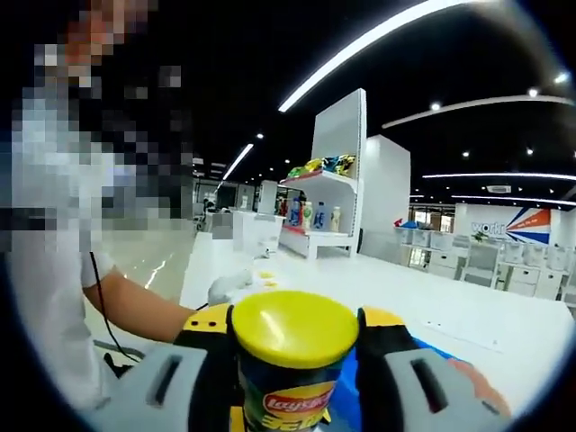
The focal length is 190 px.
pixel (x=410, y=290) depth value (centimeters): 63.6
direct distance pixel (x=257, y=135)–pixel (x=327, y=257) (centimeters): 363.0
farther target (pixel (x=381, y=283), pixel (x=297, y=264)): pixel (x=297, y=264)
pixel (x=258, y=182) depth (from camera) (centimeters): 580.6
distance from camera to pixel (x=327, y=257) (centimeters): 117.2
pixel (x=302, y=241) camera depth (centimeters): 116.1
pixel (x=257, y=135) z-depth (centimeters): 393.4
